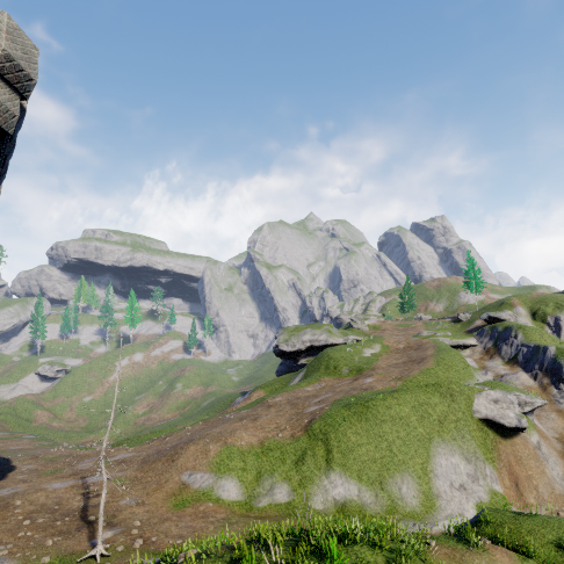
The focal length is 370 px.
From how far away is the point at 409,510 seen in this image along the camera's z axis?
65.3ft

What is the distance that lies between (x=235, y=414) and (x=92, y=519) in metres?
15.6

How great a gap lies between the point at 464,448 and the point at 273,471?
1239cm

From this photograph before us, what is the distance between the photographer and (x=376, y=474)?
70.5 feet

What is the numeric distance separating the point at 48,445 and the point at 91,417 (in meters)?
37.8

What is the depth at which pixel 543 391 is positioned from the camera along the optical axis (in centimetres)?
3248

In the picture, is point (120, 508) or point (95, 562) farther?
point (120, 508)

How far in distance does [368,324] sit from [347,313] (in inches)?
506

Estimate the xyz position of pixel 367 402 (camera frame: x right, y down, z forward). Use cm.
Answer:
(605, 859, 2552)

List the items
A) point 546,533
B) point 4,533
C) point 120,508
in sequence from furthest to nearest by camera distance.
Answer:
point 120,508 > point 4,533 > point 546,533

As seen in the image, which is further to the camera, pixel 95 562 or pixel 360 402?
pixel 360 402

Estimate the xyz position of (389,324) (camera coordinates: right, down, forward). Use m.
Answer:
(19.24, 7.87, 65.41)

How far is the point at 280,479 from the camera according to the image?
21.9 metres

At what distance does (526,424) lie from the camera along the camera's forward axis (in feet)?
75.5

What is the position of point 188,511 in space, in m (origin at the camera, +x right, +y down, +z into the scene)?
(-4.98, 12.35, 19.15)

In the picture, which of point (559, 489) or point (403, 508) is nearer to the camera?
point (403, 508)

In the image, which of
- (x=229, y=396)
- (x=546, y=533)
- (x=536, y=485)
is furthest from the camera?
(x=229, y=396)

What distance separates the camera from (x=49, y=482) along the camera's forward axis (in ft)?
73.2

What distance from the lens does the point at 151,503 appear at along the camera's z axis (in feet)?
65.3

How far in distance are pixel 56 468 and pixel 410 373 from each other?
28888mm

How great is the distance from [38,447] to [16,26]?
44828mm

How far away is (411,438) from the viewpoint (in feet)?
75.7

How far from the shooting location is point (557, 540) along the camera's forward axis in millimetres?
12155
